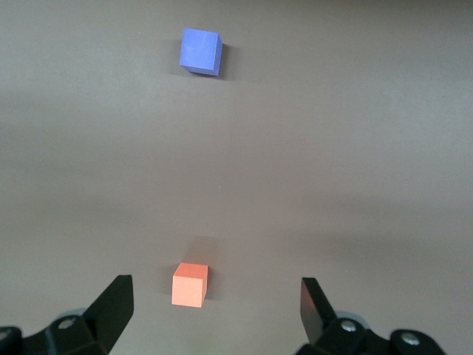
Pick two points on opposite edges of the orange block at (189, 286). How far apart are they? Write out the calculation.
Real size ≈ 8.5 cm
Edges: (188, 306), (191, 263)
Apparent size = √((191 − 188)² + (306 − 263)²) = 43 px
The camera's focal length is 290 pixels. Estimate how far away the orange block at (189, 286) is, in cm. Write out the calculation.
Depth = focal length × real size / apparent size = 290 × 8.5 / 43 = 57.3 cm
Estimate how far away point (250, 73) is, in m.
0.541
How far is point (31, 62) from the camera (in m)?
0.562
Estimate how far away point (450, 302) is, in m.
0.601
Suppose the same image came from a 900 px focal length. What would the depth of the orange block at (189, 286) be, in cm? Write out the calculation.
Depth = focal length × real size / apparent size = 900 × 8.5 / 43 = 177.9 cm
